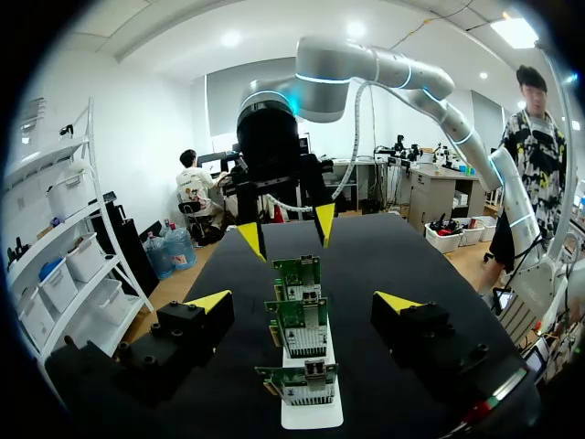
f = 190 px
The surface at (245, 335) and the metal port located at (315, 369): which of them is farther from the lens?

That's the surface at (245, 335).

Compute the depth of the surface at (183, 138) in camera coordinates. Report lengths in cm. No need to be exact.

The depth is 250 cm.

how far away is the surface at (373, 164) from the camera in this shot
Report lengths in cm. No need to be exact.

I'd estimate 248 cm.

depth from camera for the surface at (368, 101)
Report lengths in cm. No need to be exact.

Roughly 250 cm from the viewpoint.

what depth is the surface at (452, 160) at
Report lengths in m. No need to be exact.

Somewhere near 2.20 m.

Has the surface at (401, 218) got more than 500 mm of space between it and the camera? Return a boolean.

true

